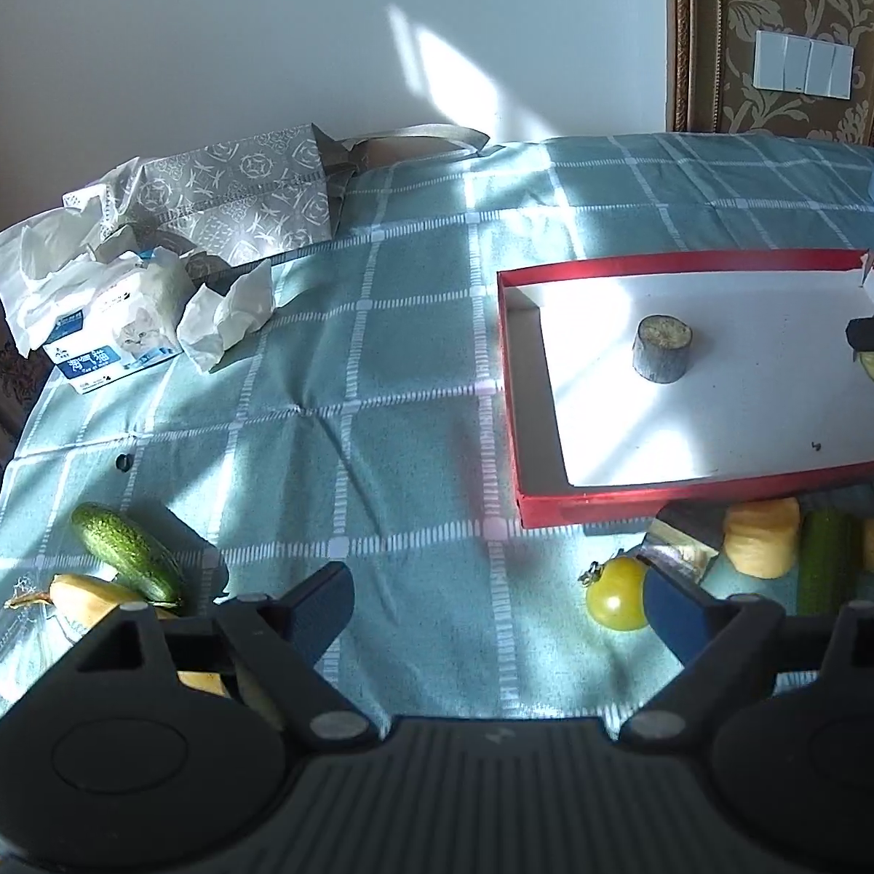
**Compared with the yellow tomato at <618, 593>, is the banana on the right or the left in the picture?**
left

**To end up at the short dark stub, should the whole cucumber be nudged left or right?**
right

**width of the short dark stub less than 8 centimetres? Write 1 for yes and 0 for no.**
1

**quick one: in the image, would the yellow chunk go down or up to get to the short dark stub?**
up

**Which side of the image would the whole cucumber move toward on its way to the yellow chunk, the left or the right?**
right

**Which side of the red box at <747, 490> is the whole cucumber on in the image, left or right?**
left

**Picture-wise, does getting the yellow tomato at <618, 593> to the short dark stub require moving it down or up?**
up

